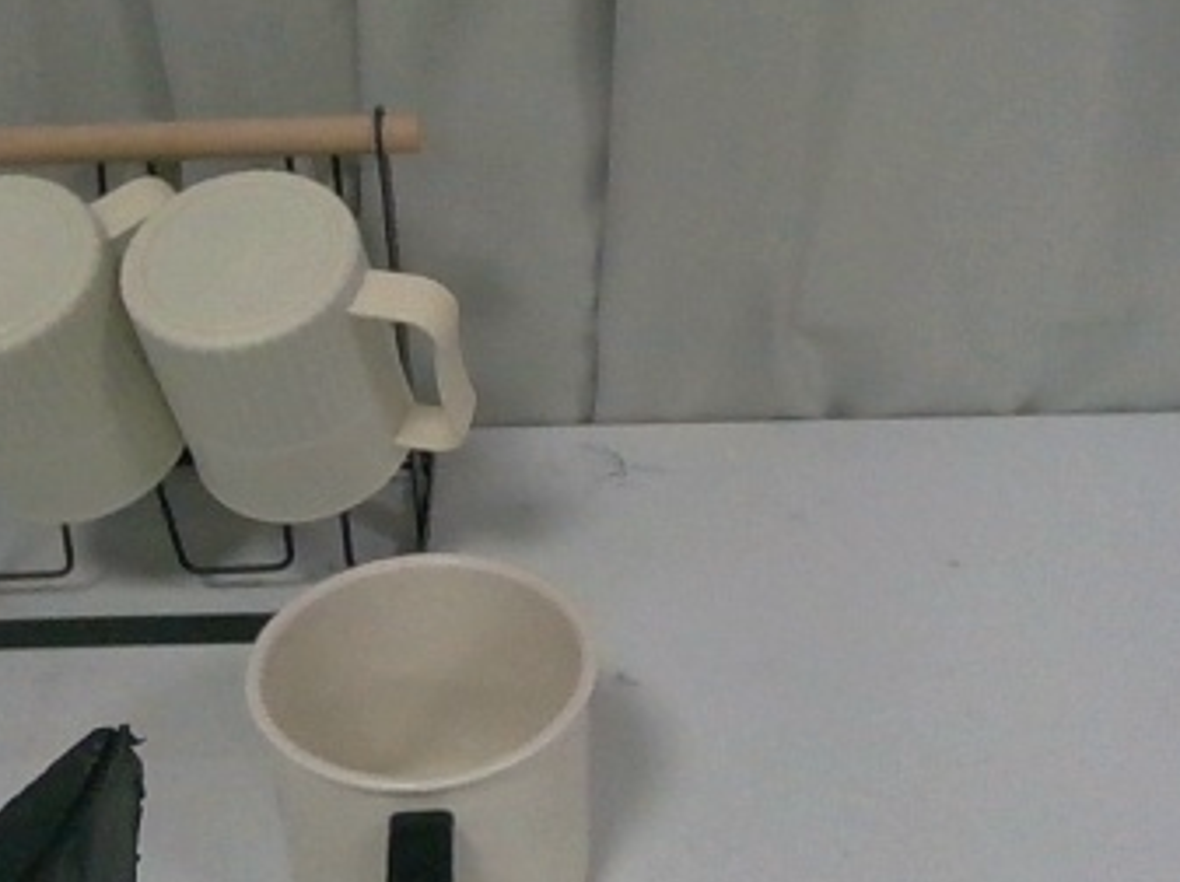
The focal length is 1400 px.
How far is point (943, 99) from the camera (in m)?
0.533
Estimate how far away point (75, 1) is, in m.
0.510
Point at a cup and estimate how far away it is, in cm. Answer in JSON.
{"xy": [264, 316], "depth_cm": 41.1}
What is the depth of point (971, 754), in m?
0.452
